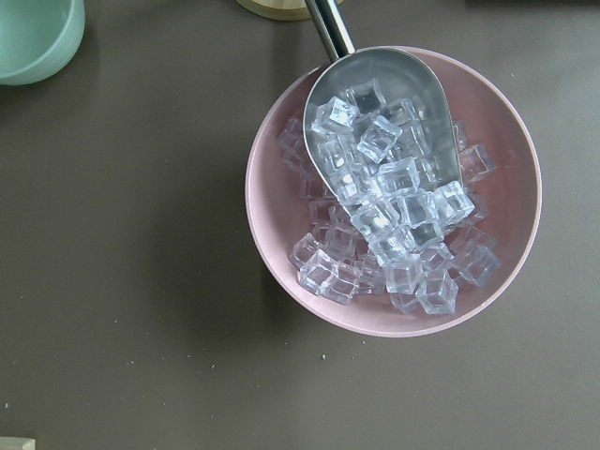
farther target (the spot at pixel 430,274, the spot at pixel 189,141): spot at pixel 189,141
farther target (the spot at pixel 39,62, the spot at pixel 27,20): spot at pixel 27,20
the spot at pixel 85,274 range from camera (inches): 15.6
